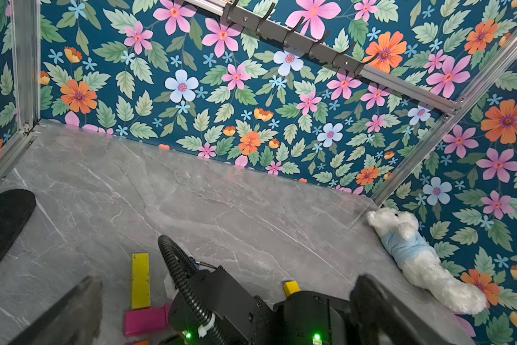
Prompt: Figure out whether the yellow block located at 142,275 lies left or right of the hand. Answer in a sentence.
Response: That's left.

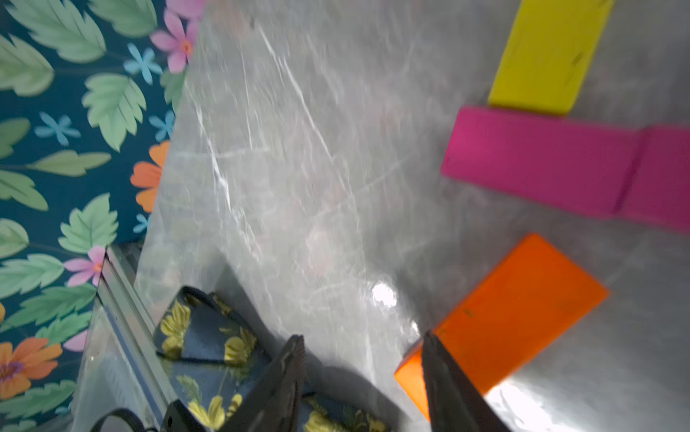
Prompt: Figure out whether the yellow block located at 557,27 lies left or right of the hand. Answer in a sentence.
Response: That's right.

